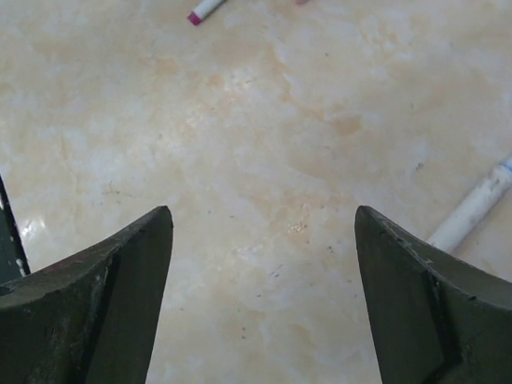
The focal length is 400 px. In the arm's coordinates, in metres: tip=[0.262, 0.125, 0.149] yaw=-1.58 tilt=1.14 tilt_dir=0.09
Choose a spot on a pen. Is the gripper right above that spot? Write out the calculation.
Pen: at (478, 202)
Spot straight below the gripper: (307, 243)
Error right in the image: about 0.112 m
Error up in the image: about 0.024 m
Image right, in the arm's axes = (cos(yaw), sin(yaw)) = (cos(-1.58), sin(-1.58)) = (-0.009, -1.000)
Image up, in the arm's axes = (-sin(yaw), cos(yaw)) = (1.000, -0.009)
Move = error right * image right + error up * image up = 0.112 * (-0.009, -1.000) + 0.024 * (1.000, -0.009) = (0.023, -0.112) m
Goal = tip + move = (0.262, 0.125) + (0.023, -0.112) = (0.285, 0.013) m
Distance to move = sqrt(0.023^2 + (-0.112)^2) = 0.114 m
Lined up (within 0.02 m)? 0.114 >= 0.02, so no
